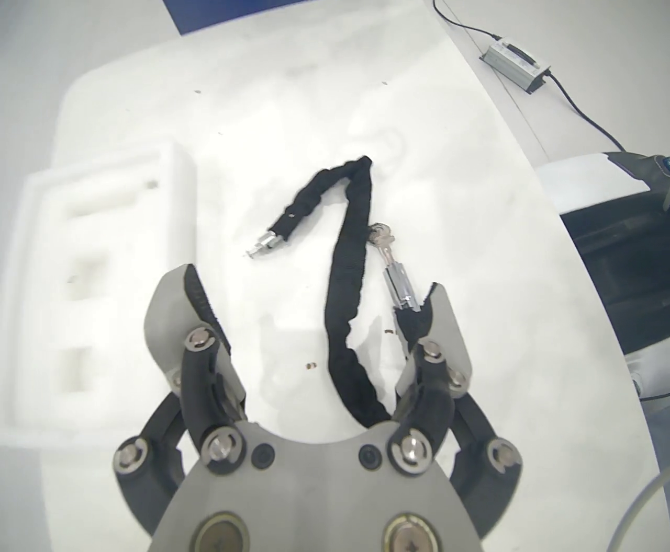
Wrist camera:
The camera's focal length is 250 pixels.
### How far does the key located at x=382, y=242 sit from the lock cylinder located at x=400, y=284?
about 4.8 cm

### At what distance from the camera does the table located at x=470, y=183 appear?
about 26.8 cm

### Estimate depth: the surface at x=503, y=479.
about 6.1 cm

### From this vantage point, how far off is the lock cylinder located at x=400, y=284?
about 24.0 cm

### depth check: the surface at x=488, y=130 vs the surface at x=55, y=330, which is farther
the surface at x=488, y=130

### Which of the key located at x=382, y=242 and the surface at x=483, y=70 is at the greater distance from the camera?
the surface at x=483, y=70

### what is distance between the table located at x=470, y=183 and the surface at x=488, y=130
about 7.9 cm

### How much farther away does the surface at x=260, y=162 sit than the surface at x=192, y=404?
about 22.8 cm

